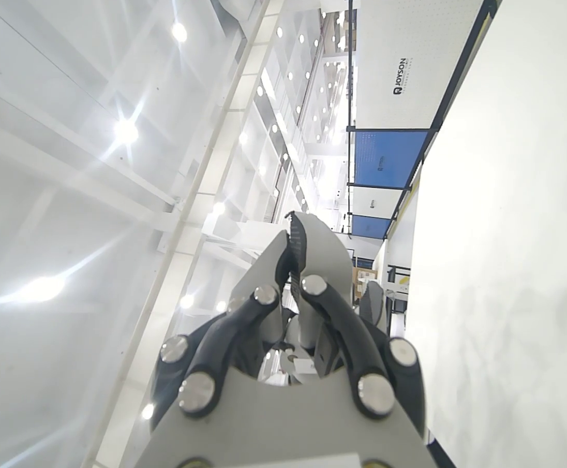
**how far away is the surface at [383, 217] from the camera in this shot**
Roughly 4.1 metres

**How much distance separates the camera from the surface at [157, 70]?**
Roughly 3.3 metres

**How far back from the lens is the surface at [116, 305]?**
Roughly 3.4 metres

**Find the depth of the surface at [135, 171].**
Roughly 3.3 metres

**Taking the ribbed strap at [296, 241] as the closer one, how much farther is the surface at [113, 257]?**
Roughly 3.1 metres

**Which one is less deep in the scene, the surface at [325, 155] or the surface at [214, 247]?**
The surface at [214, 247]

**distance from the surface at [116, 305] to the ribbed strap at [296, 241]?**
Roughly 4.1 metres

